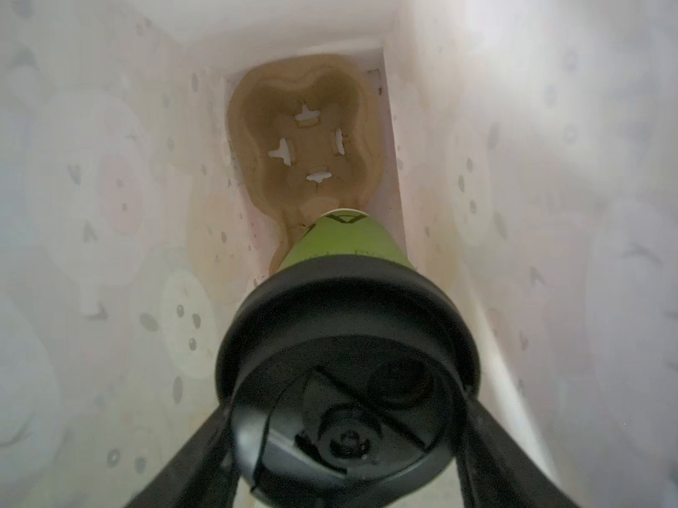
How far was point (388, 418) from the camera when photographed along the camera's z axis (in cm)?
8.1

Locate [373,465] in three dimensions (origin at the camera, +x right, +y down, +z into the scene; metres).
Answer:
(0.010, 0.058, 0.086)

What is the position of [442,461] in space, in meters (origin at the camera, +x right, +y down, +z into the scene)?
(0.030, 0.056, 0.083)

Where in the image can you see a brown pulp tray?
(309, 131)

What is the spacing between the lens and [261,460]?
0.082m

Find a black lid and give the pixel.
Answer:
[349, 352]

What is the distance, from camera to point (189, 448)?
65 mm

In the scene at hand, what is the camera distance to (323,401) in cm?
7.7

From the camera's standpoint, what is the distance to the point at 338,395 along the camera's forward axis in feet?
0.251

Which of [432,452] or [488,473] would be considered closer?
[488,473]

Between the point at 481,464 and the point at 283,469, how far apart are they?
5.3 centimetres

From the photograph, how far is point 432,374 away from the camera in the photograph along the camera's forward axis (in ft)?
0.246

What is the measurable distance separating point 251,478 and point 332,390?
0.109 feet

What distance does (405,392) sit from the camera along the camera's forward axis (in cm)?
7.9

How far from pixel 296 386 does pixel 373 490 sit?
0.043 meters

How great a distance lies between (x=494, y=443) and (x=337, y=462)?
0.042 m

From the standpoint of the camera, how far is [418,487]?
88mm

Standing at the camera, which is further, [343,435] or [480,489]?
[343,435]
